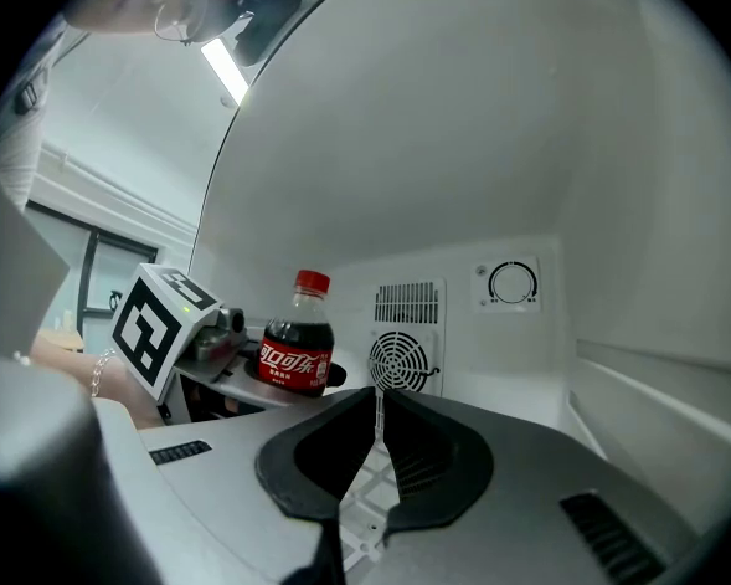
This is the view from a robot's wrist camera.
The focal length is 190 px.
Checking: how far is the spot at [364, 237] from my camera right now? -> about 198 mm
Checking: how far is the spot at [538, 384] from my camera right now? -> about 113 mm
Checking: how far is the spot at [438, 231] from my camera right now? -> about 165 mm
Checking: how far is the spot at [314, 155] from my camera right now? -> about 94 mm
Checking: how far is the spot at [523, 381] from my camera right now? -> about 122 mm
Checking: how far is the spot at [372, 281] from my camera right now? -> about 256 mm
